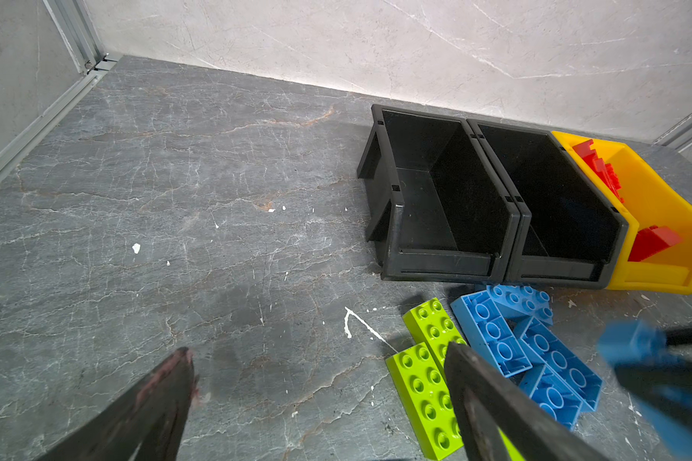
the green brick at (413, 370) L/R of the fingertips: Right
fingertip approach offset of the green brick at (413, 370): 6.9cm
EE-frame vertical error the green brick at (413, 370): Down: 10.1cm
